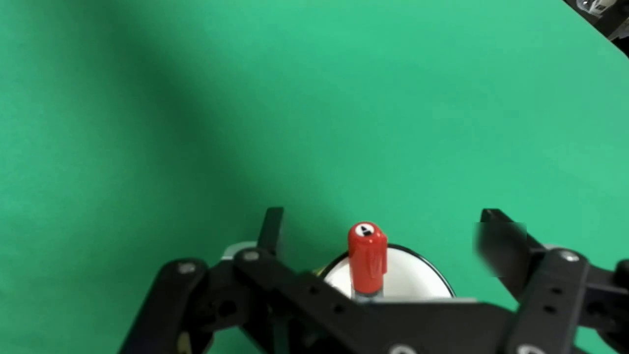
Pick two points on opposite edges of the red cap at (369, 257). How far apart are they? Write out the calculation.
Physical size ≈ 1.8 cm
Edges: (349, 257), (386, 257)
Size in pixels = 386 - 349 = 37 px
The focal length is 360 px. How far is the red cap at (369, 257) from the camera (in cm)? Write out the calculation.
Depth = focal length · physical size / size in pixels = 360 · 1.8 / 37 = 17.5 cm
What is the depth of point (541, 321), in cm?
7.9
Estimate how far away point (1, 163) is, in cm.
22.3
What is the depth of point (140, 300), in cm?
22.2
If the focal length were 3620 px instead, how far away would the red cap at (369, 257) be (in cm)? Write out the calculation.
Depth = focal length · physical size / size in pixels = 3620 · 1.8 / 37 = 176.1 cm
